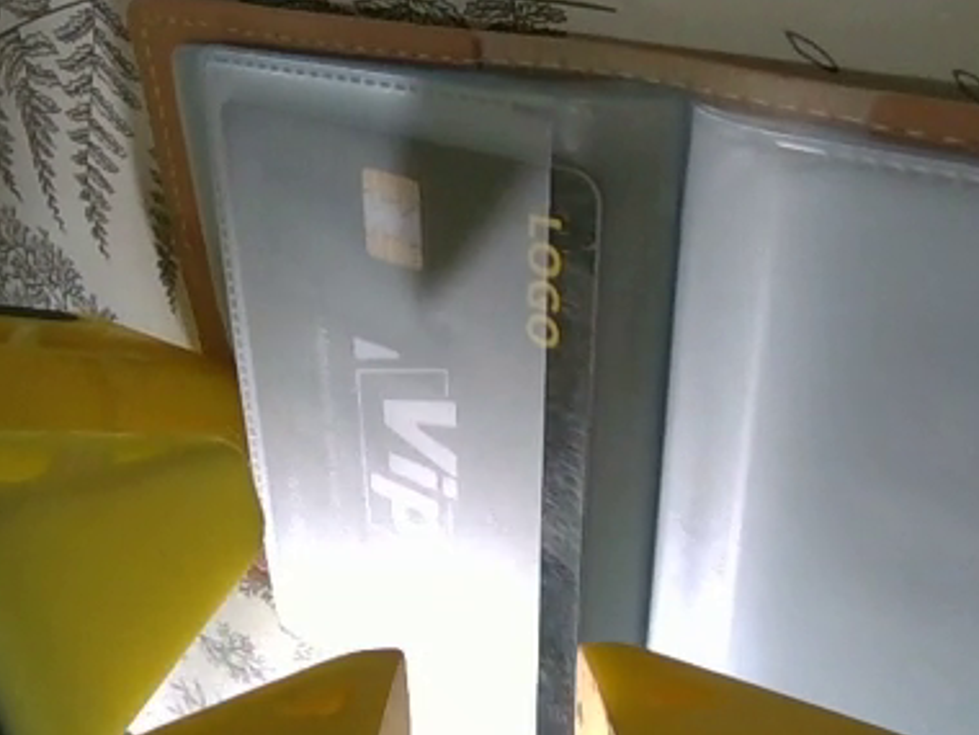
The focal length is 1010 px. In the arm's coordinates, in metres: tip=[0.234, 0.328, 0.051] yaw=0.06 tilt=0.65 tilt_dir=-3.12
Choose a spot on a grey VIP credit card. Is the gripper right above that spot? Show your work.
Grey VIP credit card: pixel (398, 390)
Where the gripper would land: (648, 538)
Offset right in the picture ≈ -0.033 m
Offset up in the picture ≈ 0.010 m
Picture right, in the arm's axes = (cos(yaw), sin(yaw)) = (cos(0.06), sin(0.06)) = (0.998, 0.060)
Picture up, in the arm's axes = (-sin(yaw), cos(yaw)) = (-0.060, 0.998)
Move = offset right × picture right + offset up × picture up = -0.033 × (0.998, 0.060) + 0.010 × (-0.060, 0.998) = (-0.034, 0.008) m
Target = tip + move = (0.234, 0.328) + (-0.034, 0.008) = (0.200, 0.336) m
Length of the move = √((-0.034)² + 0.008²) = 0.035 m
Lined up (within 0.02 m)? 0.035 ≥ 0.02, so no
